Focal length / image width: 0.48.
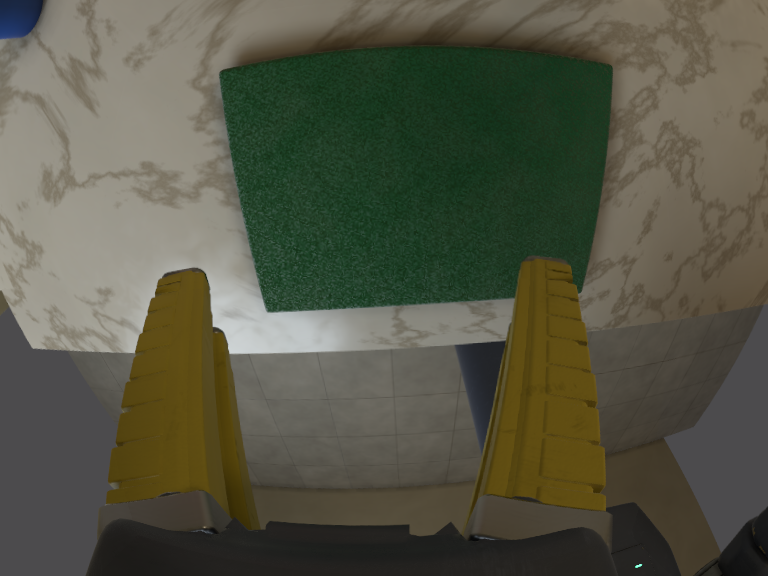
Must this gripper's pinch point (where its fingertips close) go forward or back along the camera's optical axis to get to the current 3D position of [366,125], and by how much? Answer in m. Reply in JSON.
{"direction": "forward", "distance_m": 0.124}

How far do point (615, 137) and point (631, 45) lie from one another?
0.319 ft

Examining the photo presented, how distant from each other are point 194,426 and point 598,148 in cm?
35.2

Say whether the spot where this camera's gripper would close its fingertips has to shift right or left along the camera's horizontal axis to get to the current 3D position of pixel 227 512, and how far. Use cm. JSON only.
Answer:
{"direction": "left", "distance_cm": 2.4}

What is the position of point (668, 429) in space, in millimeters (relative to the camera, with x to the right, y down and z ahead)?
(2310, 1149, 2175)

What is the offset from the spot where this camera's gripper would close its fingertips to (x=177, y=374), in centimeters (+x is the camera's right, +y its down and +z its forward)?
(-4.4, 1.5, -6.5)

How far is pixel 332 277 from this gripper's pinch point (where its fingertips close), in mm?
201

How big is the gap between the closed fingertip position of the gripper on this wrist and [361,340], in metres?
0.27

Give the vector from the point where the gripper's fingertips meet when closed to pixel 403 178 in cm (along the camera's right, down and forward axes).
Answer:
(2.5, -9.8, 14.8)

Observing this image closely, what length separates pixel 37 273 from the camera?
0.35 m

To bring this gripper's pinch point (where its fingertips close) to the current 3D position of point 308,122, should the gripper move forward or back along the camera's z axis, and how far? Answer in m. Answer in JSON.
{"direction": "forward", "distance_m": 0.121}

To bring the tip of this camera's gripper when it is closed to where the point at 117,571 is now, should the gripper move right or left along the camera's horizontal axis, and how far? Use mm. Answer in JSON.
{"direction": "left", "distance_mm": 34}

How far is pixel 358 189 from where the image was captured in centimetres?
29.8

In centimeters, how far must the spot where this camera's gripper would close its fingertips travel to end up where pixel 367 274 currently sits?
19.6

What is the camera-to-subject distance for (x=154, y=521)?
0.150 ft

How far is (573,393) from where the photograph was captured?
73mm

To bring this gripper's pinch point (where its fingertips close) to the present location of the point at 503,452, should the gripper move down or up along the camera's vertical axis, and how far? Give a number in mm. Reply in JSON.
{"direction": "down", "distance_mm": 25}

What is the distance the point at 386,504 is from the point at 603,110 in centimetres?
249.0

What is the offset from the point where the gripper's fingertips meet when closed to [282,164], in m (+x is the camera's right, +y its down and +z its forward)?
(-0.076, -0.110, 0.138)

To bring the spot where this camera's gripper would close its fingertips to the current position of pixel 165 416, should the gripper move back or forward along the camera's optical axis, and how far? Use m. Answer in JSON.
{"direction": "back", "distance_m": 0.077}
